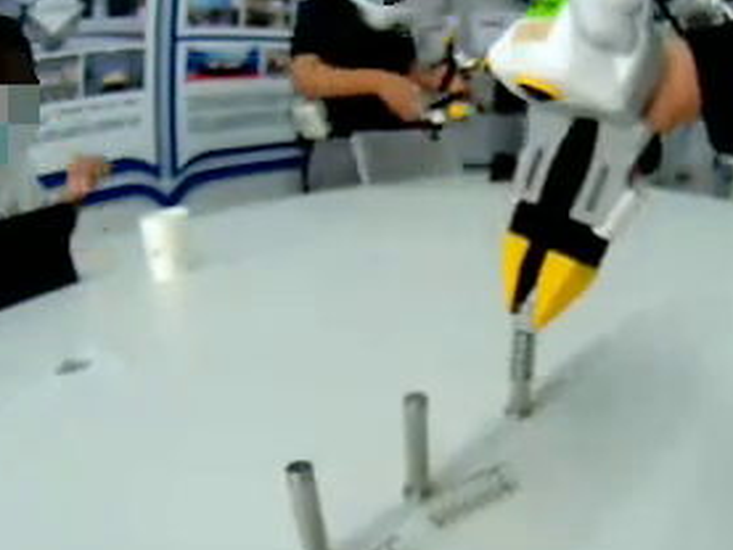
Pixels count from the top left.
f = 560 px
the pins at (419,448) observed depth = 264 mm
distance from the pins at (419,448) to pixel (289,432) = 114 mm
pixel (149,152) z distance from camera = 2210 mm
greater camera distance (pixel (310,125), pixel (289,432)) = pixel (310,125)
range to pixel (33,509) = 273 mm
